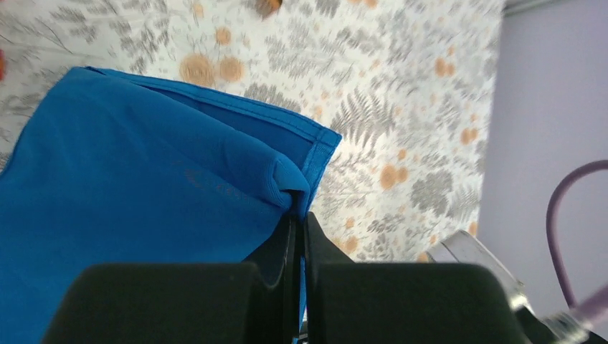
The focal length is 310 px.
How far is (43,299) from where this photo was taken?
188mm

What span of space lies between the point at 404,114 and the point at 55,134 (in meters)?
0.514

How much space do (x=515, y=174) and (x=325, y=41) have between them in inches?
24.73

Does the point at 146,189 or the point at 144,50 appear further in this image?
the point at 144,50

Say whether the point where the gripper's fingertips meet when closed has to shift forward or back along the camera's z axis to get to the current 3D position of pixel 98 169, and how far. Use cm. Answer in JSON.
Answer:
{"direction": "forward", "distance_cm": 4.5}

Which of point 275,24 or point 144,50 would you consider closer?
point 144,50

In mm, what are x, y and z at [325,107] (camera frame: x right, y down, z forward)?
(29, -101, 461)

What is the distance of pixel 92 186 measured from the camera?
19.4 centimetres

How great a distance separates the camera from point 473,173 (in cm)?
74.8

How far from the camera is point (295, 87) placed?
42.8 centimetres

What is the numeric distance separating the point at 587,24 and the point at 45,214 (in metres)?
0.993

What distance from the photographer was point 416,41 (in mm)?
573

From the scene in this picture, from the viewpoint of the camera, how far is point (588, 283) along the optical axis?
2.171 ft

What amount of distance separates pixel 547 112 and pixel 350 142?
1.832ft

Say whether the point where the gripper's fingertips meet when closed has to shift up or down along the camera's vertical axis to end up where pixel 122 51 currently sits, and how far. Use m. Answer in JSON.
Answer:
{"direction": "up", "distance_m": 0.142}

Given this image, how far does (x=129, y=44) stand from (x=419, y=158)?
516 millimetres

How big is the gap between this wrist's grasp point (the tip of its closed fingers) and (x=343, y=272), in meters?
0.116

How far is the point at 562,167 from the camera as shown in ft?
2.288

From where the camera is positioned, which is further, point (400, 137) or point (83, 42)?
point (400, 137)

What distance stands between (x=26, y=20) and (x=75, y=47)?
1.42 inches

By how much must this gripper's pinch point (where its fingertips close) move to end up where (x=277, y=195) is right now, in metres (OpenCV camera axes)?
(-0.012, -0.009, 0.001)

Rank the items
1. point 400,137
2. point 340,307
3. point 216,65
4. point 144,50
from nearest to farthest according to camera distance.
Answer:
point 340,307 < point 144,50 < point 216,65 < point 400,137

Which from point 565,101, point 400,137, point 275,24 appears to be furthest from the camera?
point 565,101

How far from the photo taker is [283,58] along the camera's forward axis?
1.354 feet

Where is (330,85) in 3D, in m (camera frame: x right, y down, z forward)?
(0.038, -0.135, 0.464)

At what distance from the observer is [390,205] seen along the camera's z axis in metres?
0.574

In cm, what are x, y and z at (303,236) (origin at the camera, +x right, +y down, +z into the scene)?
(-0.1, 2.2, 11.1)
